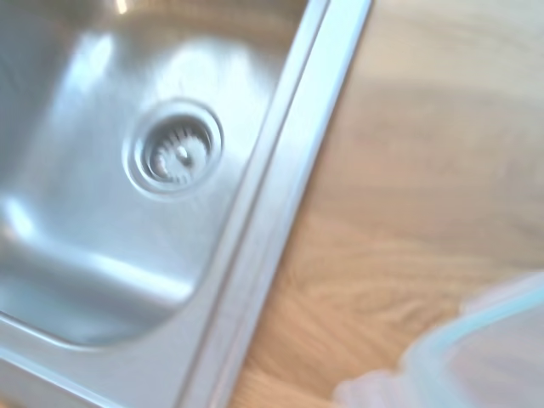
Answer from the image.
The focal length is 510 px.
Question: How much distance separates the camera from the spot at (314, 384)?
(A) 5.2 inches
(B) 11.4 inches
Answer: B

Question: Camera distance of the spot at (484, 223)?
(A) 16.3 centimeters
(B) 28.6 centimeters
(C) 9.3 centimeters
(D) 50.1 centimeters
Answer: B

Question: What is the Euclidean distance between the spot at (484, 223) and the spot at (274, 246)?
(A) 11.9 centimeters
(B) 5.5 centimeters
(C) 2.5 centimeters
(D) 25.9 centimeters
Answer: A

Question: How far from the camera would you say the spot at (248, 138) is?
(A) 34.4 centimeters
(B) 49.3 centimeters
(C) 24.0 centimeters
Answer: A

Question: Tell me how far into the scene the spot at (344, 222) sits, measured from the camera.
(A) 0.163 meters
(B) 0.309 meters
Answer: B

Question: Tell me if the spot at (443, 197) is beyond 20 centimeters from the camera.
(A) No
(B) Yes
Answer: B

